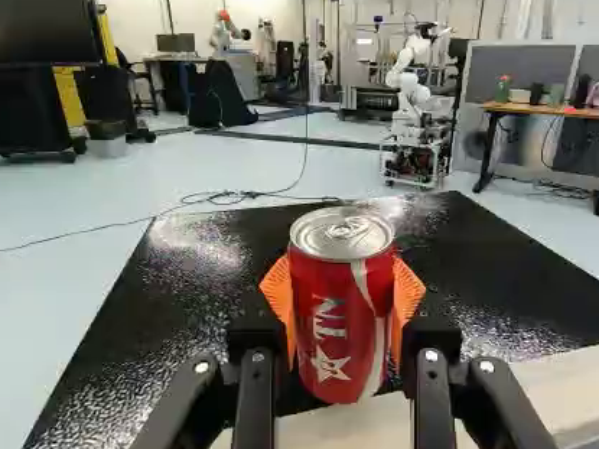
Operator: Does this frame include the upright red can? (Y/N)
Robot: Y.
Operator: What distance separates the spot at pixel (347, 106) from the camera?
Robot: 6.20 metres.
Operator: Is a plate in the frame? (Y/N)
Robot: N.
